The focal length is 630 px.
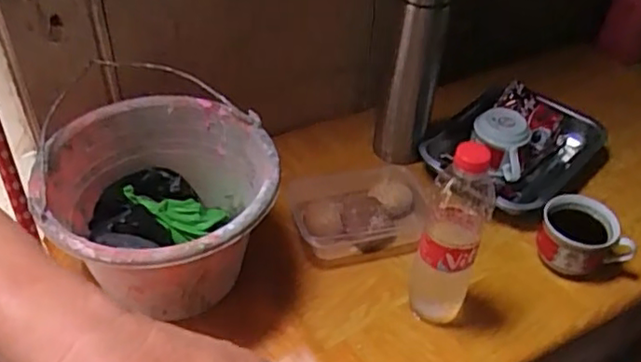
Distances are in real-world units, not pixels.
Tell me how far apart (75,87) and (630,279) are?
71.8cm

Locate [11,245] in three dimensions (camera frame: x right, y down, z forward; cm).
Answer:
(-15.8, 3.3, 32.0)

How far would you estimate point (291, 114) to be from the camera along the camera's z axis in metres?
1.093

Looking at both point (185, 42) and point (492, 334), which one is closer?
point (492, 334)

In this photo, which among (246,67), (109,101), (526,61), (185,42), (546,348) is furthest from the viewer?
(526,61)

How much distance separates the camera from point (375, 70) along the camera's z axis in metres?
1.017

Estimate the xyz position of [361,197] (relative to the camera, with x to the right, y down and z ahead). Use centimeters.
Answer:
(5.4, 2.1, 81.2)

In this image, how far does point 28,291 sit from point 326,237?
19.82 inches

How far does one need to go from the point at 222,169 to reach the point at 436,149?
34.2cm

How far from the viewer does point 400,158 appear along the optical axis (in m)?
0.924

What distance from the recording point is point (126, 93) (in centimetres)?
76.5

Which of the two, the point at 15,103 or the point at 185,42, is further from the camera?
the point at 185,42

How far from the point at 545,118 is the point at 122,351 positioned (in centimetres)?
81.4

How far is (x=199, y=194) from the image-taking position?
79.8 cm

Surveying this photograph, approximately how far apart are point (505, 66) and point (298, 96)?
388 mm

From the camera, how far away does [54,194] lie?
0.672 m

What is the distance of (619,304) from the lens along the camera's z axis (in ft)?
2.480

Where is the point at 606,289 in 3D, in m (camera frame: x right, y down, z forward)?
(0.351, 0.133, 0.767)

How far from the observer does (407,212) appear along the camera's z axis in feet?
2.734

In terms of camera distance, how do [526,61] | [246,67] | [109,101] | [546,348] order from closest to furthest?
[546,348]
[109,101]
[246,67]
[526,61]

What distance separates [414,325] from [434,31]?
359 mm

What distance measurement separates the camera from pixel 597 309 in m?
0.742

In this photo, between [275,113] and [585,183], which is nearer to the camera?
[585,183]
